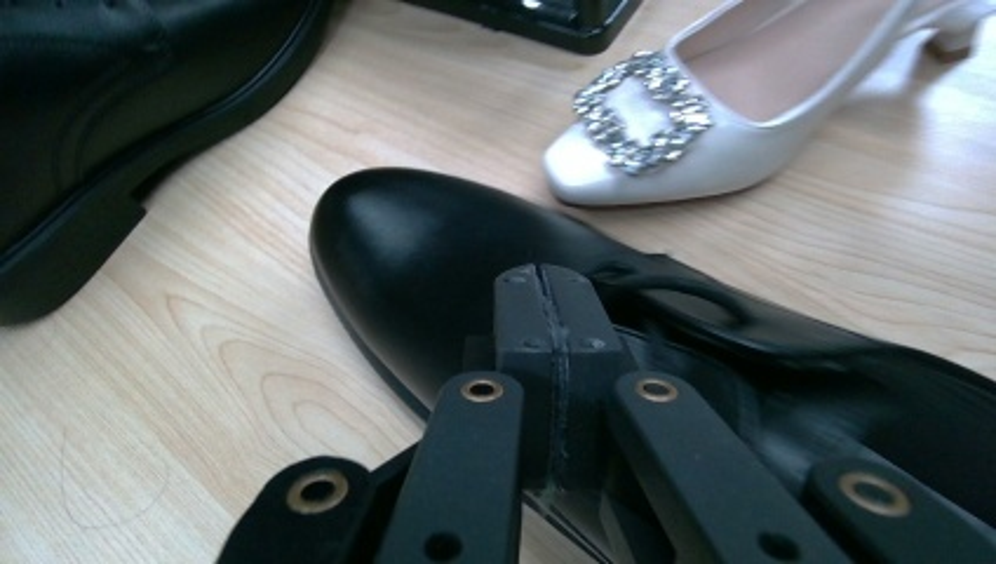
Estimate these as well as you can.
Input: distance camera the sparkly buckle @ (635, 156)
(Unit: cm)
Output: 20
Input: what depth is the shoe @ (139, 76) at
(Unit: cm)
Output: 24
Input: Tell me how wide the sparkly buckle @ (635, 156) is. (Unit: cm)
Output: 4
